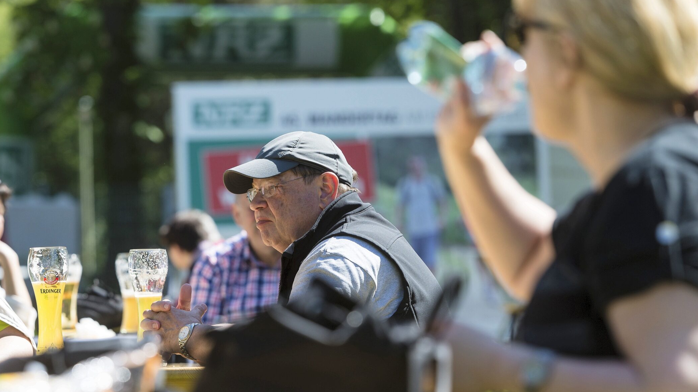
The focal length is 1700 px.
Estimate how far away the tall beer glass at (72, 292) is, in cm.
639.8
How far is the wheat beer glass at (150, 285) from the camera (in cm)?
588.3
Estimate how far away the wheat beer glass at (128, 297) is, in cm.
693.4
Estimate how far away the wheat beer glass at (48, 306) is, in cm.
572.3
